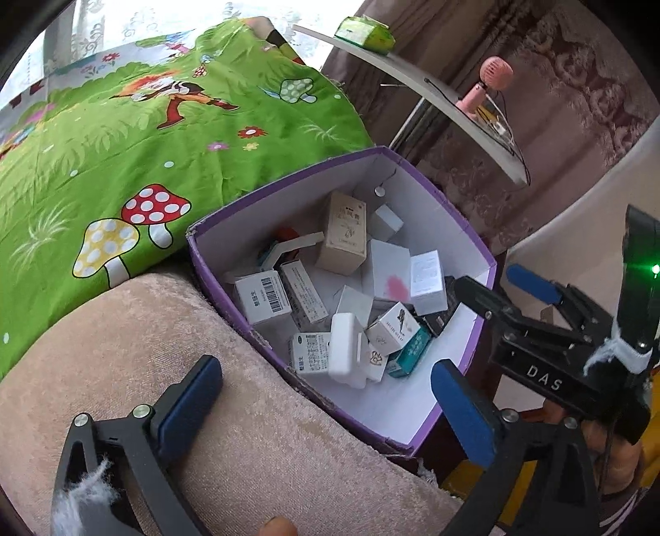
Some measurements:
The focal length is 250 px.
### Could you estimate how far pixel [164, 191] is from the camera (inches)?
Pixel [164, 191] sits about 7.0 inches away.

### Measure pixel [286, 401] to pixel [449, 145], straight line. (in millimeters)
Looks like 1520 millimeters.

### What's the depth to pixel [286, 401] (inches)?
It's 4.2 inches away.

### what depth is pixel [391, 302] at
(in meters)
Somewhere near 0.308 meters.

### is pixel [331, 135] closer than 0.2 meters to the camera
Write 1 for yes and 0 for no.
0

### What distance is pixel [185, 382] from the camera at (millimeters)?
Somewhere near 77 millimeters.

